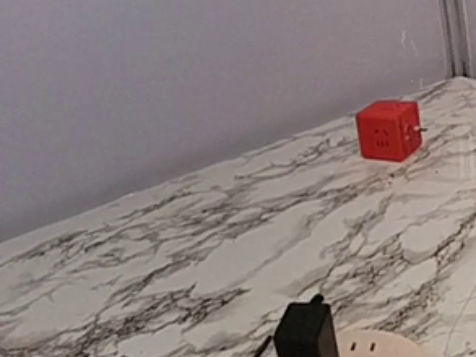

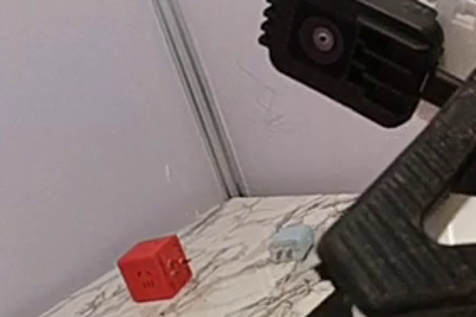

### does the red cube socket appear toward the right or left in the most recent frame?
Left.

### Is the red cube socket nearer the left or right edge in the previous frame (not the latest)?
Right.

